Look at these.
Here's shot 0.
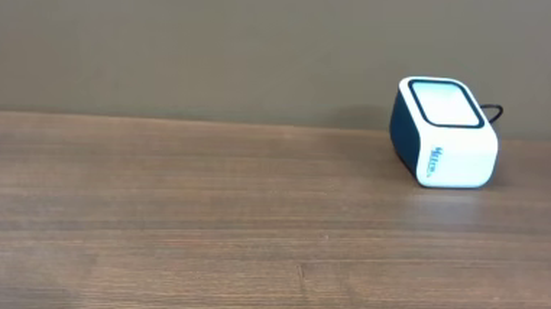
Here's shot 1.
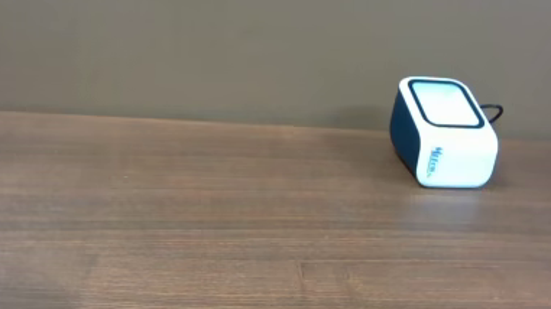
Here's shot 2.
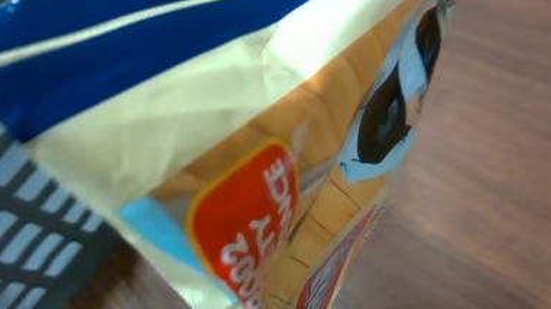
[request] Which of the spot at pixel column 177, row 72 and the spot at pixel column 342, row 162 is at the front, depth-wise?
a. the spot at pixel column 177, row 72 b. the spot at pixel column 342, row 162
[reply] a.
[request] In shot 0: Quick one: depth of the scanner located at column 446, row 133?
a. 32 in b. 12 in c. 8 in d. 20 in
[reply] d.
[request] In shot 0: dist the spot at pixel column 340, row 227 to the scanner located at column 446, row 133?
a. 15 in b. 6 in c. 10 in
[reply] b.
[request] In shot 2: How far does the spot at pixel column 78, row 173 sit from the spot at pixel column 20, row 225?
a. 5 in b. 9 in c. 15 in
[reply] b.
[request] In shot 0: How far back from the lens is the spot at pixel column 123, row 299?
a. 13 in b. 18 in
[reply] a.
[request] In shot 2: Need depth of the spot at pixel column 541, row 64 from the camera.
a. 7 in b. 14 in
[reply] b.
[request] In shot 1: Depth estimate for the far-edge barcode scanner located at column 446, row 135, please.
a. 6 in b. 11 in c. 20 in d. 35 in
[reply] c.
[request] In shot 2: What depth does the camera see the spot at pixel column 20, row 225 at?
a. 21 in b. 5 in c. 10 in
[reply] c.
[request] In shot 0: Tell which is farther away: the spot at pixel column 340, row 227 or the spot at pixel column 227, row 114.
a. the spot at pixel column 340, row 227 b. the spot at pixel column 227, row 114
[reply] b.
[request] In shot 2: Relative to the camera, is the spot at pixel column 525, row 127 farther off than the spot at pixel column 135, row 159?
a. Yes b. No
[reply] a.
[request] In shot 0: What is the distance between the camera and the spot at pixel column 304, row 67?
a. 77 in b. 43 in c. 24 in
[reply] c.
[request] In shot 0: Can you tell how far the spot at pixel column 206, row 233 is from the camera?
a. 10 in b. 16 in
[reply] b.
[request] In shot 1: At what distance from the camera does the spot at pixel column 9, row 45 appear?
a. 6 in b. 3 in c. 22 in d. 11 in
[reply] c.
